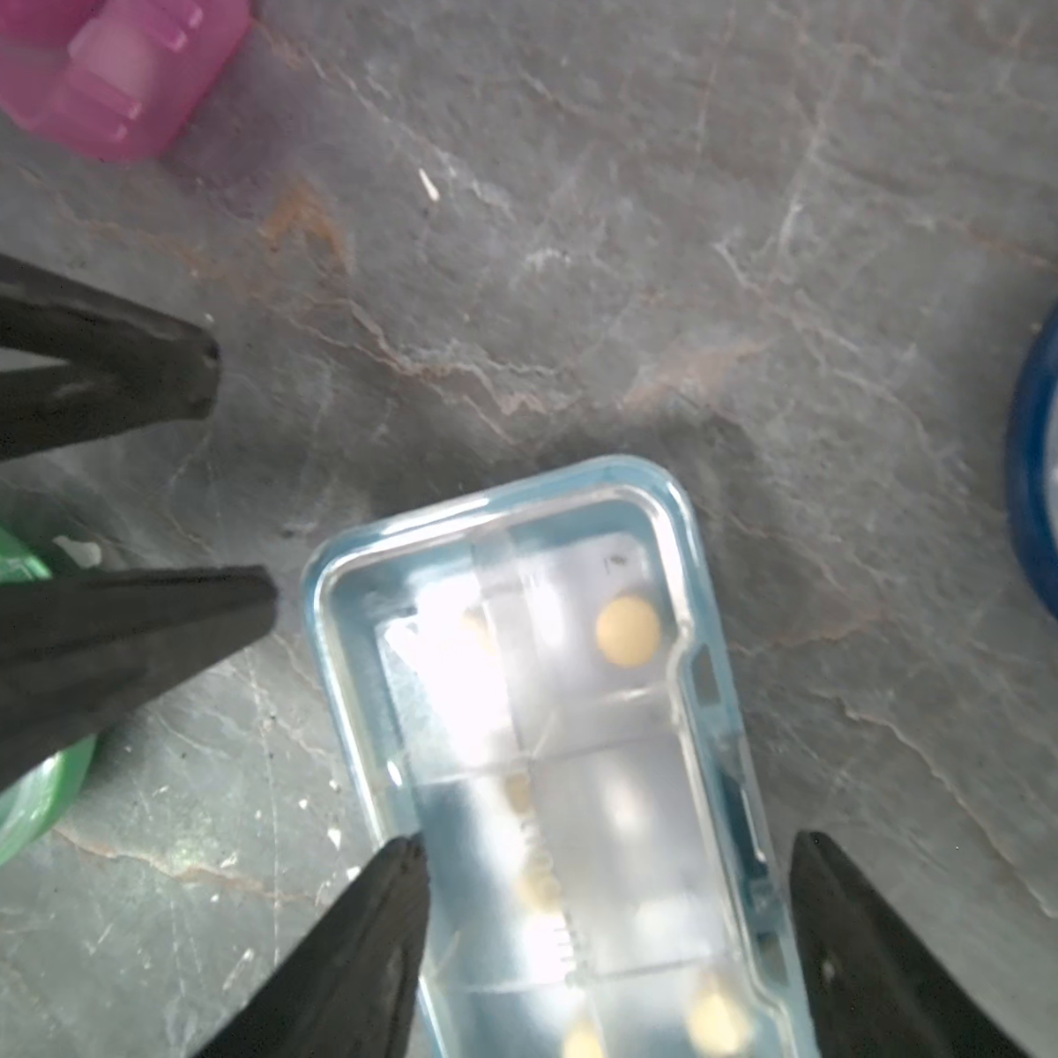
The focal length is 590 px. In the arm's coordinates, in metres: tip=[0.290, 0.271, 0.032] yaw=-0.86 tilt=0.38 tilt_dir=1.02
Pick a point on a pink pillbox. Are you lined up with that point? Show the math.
Pink pillbox: at (99, 65)
Where the gripper would land: (620, 814)
Gap right in the image ≈ -0.083 m
Gap up in the image ≈ 0.117 m
Image right, in the arm's axes = (cos(yaw), sin(yaw)) = (cos(-0.86), sin(-0.86)) = (0.652, -0.758)
Image up, in the arm's axes = (-sin(yaw), cos(yaw)) = (0.758, 0.652)
Move = gap right × image right + gap up × image up = -0.083 × (0.652, -0.758) + 0.117 × (0.758, 0.652) = (0.035, 0.139) m
Target = tip + move = (0.290, 0.271) + (0.035, 0.139) = (0.325, 0.410) m
Length of the move = √(0.035² + 0.139²) = 0.143 m
Lined up (within 0.02 m)? 0.143 ≥ 0.02, so no
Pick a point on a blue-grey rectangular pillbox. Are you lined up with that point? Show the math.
Blue-grey rectangular pillbox: at (567, 733)
Where the gripper would land: (620, 814)
Gap right in the image ≈ -0.010 m
Gap up in the image ≈ 0.013 m
Image right, in the arm's axes = (cos(yaw), sin(yaw)) = (cos(-0.86), sin(-0.86)) = (0.652, -0.758)
Image up, in the arm's axes = (-sin(yaw), cos(yaw)) = (0.758, 0.652)
Move = gap right × image right + gap up × image up = -0.010 × (0.652, -0.758) + 0.013 × (0.758, 0.652) = (0.003, 0.016) m
Target = tip + move = (0.290, 0.271) + (0.003, 0.016) = (0.293, 0.287) m
Length of the move = √(0.003² + 0.016²) = 0.016 m
Lined up (within 0.02 m)? 0.016 < 0.02, so yes
